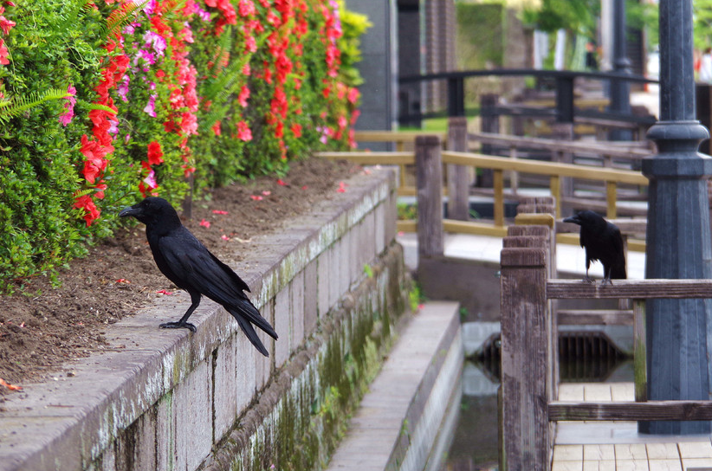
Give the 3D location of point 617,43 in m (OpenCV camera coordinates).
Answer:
(5.92, -4.35, 48.65)

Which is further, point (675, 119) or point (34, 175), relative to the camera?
point (675, 119)

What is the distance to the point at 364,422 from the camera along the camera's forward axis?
13.5 metres

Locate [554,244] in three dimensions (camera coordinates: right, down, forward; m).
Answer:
(1.31, 0.06, 14.18)

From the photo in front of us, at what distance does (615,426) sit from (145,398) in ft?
21.7

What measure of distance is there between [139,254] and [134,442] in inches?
157

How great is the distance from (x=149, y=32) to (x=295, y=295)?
1868mm

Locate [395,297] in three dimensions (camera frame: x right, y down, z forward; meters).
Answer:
(0.35, 0.54, 18.87)

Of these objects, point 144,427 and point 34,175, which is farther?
point 34,175

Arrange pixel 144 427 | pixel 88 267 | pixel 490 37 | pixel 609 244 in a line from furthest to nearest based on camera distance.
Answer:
pixel 490 37 > pixel 609 244 > pixel 88 267 > pixel 144 427

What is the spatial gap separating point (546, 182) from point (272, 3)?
60.9 ft

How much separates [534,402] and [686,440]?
7.71 feet

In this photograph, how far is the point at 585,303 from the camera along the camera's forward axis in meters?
19.8

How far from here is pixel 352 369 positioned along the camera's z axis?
565 inches

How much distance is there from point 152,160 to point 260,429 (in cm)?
176

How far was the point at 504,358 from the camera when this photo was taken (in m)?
9.83

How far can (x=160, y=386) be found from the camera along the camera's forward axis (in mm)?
6953

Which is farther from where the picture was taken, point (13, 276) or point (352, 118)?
point (352, 118)

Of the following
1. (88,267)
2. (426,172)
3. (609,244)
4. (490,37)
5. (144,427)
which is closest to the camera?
(144,427)

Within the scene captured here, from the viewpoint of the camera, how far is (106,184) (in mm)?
9672

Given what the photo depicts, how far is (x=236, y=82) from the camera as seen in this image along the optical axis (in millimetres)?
13722

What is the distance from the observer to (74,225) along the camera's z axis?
30.7 ft

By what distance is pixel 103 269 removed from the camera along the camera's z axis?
374 inches
